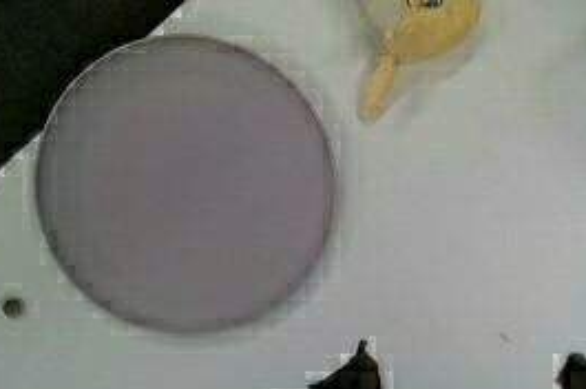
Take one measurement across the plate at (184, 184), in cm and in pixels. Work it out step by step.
True size ≈ 24.0 cm
Opposite edges: (185, 34), (185, 330)
Size in pixels = 330 − 34 = 296 px
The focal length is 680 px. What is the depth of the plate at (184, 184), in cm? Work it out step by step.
Distance from the camera = focal length × true size / size in pixels = 680 × 24.0 / 296 = 55.1 cm
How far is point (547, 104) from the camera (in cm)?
58.6
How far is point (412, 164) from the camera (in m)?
0.580
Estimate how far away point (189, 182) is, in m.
0.551
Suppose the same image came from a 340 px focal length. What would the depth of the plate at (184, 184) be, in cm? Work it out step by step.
Distance from the camera = focal length × true size / size in pixels = 340 × 24.0 / 296 = 27.6 cm
